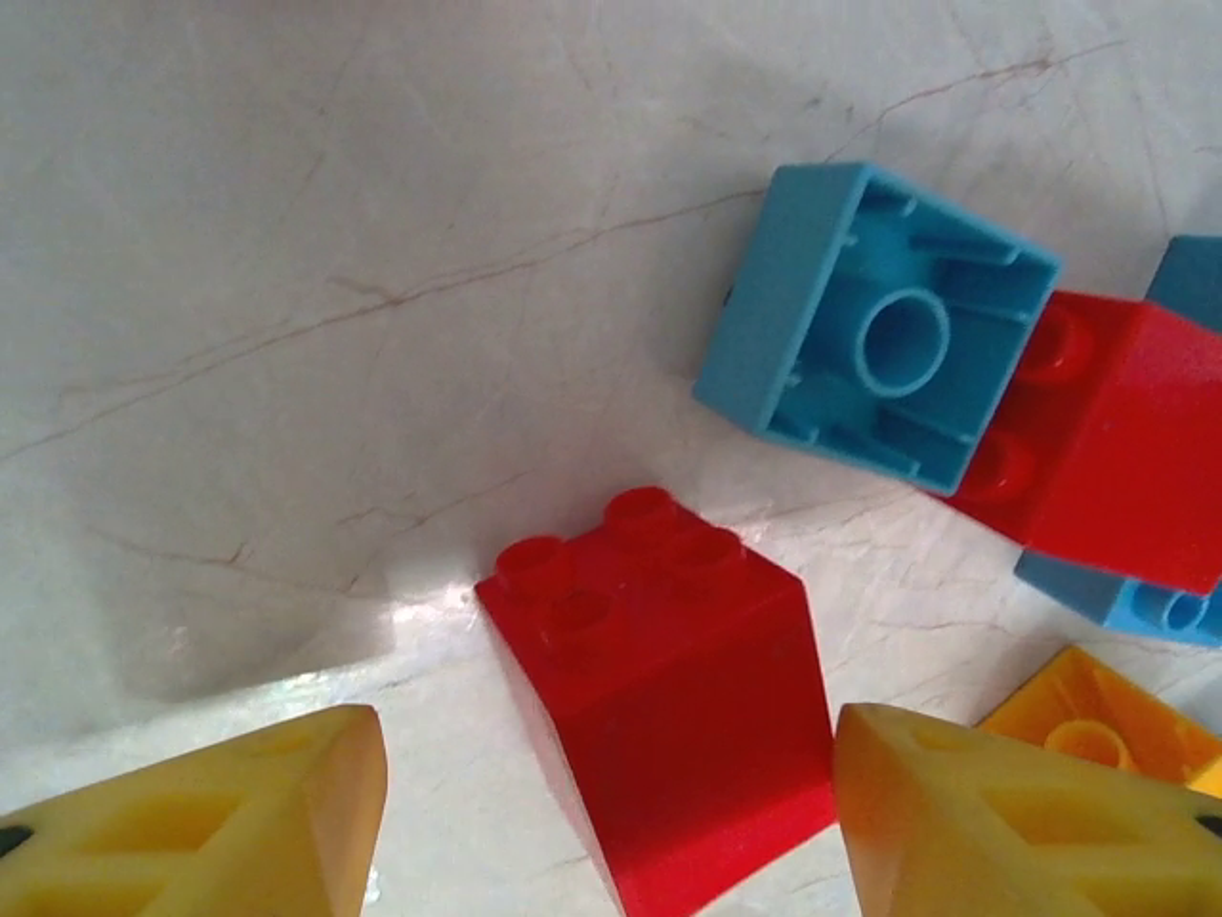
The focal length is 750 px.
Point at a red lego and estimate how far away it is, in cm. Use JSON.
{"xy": [659, 640], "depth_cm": 8.2}
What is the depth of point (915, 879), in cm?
7.0
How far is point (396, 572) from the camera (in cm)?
10.2
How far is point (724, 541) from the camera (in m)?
0.091
